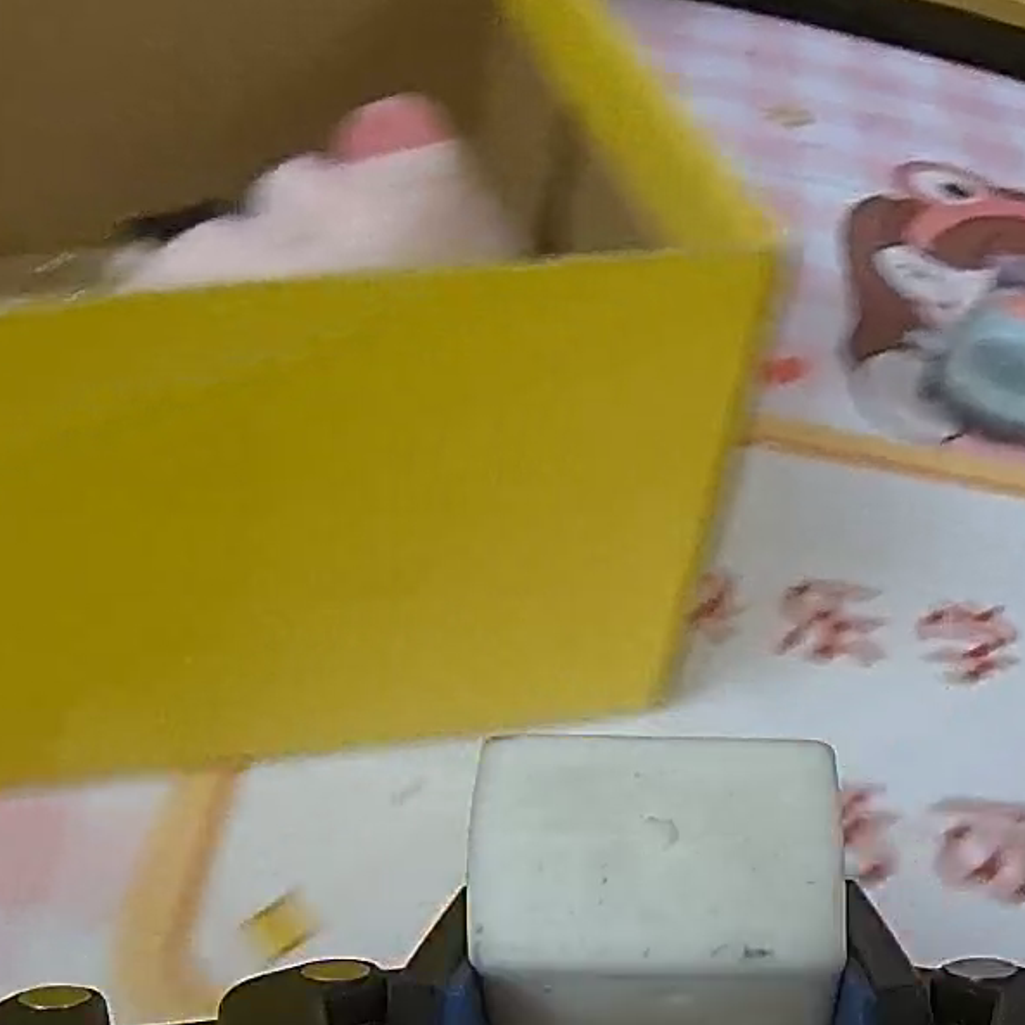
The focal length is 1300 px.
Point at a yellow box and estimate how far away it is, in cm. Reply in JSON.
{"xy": [94, 552], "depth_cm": 20.2}
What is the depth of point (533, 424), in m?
0.215
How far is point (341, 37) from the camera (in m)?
0.351
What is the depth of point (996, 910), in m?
0.269
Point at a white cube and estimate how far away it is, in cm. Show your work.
Pixel: (659, 923)
Opposite edges: (467, 933), (846, 933)
Apparent span = 846 - 467 = 379 px
Real span ≈ 3.6 cm
Depth = focal length · real span / apparent span = 1300 · 3.6 / 379 = 12.3 cm
